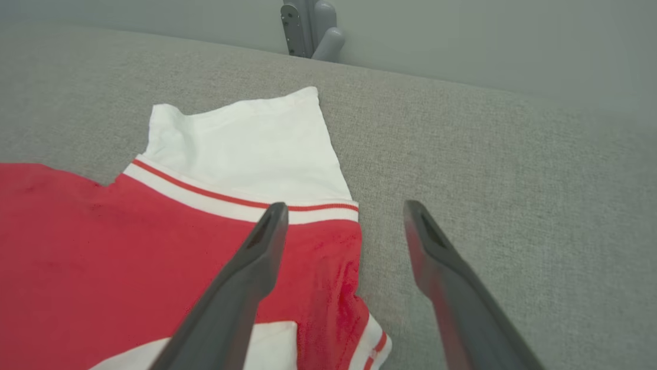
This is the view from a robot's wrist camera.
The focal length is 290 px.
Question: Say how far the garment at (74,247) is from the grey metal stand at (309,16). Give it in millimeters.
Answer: About 465 millimeters.

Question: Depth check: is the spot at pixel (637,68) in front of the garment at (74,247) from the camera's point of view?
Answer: No.

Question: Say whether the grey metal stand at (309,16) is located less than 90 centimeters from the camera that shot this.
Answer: Yes.

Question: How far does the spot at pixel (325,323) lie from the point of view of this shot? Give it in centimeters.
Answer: About 15.6 centimeters.

